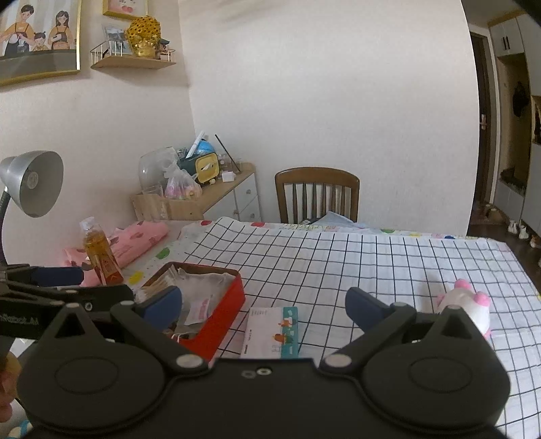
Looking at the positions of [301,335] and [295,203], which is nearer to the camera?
[301,335]

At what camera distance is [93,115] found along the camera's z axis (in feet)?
2.39

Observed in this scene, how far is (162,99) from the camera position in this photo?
42.78 inches

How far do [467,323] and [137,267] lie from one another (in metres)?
0.72

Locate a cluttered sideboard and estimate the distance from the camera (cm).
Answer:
(216, 192), 106.9 cm

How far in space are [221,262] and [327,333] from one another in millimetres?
328

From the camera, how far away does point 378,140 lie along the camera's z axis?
1127 mm

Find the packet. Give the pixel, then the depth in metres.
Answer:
[274, 331], 0.374 metres

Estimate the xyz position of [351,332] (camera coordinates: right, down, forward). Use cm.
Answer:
(14.1, 16.8, 37.3)

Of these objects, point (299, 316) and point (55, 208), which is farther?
point (55, 208)

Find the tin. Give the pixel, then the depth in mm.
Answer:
[233, 304], 437 mm

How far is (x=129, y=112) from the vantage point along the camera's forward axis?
899 millimetres

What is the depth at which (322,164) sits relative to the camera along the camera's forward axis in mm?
1277

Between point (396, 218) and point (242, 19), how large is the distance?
1407mm

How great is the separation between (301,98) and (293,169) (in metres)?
0.38

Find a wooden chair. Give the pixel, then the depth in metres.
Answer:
(316,192), 1.297 metres

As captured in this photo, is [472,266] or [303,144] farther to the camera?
[303,144]

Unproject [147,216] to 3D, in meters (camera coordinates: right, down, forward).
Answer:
(-0.474, -0.056, 0.941)

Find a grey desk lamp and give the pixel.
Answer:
[34,182]

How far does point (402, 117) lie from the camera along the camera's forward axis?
1029mm

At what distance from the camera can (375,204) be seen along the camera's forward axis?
1.28 meters

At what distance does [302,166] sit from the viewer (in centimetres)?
131.6
